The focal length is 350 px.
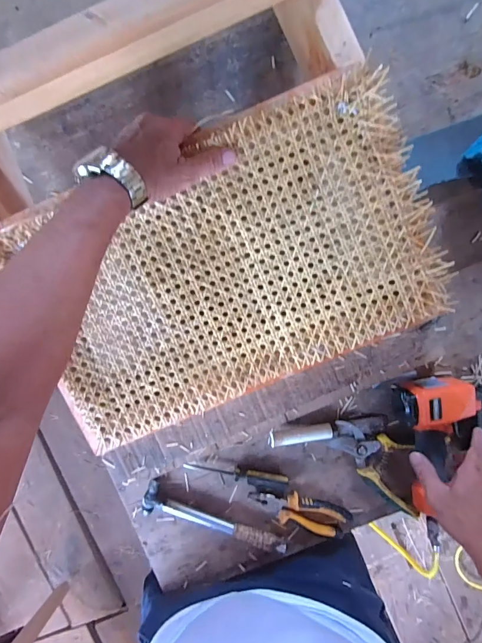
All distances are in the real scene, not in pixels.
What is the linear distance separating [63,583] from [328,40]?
166.0cm

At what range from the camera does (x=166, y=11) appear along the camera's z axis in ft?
1.159

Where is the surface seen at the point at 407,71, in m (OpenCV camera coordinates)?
(0.240, -0.363, 0.509)

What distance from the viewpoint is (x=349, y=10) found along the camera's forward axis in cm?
50.5

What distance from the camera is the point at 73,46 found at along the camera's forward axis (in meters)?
0.350

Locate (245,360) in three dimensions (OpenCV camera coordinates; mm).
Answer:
(6, 49, 450)

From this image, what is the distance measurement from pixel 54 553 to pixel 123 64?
4.997 ft

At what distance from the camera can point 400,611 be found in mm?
1434

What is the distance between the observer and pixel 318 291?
43.5 centimetres

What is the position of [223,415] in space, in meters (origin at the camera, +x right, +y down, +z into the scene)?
(-0.024, 0.128, 0.487)

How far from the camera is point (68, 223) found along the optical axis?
0.980ft

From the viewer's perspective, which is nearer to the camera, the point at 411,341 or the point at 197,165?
the point at 197,165

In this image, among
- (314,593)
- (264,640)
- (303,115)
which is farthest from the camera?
(314,593)

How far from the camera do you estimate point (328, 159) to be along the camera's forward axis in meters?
0.411

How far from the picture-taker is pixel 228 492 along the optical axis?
1.900 ft

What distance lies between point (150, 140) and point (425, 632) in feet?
6.543

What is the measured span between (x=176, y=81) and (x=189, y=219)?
263 mm

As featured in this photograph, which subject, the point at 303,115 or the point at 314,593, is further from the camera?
the point at 314,593

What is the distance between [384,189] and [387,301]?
0.131 metres

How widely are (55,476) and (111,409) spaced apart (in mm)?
1046

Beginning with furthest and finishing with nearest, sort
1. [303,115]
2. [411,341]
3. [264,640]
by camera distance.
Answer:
[411,341]
[303,115]
[264,640]

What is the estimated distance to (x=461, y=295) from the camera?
555 millimetres

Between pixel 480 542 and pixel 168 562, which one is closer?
pixel 480 542
